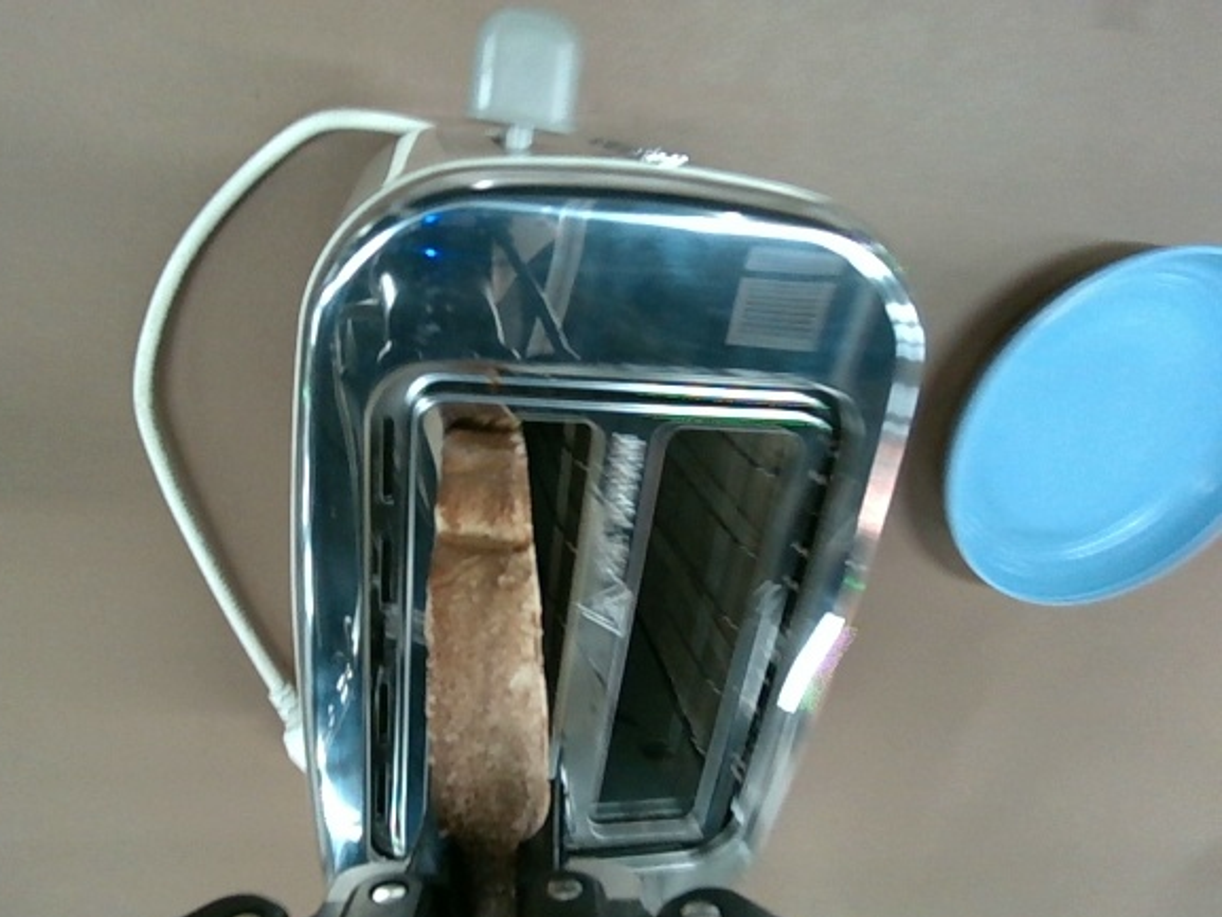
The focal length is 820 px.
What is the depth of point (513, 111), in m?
0.207
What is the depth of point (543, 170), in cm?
17.2
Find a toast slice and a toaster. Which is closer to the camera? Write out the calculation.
Toast slice: pixel (486, 659), depth ≈ 12.8 cm
Toaster: pixel (831, 424), depth ≈ 20.6 cm
Compare the depths: 12.8 < 20.6
Closer to the camera: toast slice
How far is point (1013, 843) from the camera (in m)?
0.608
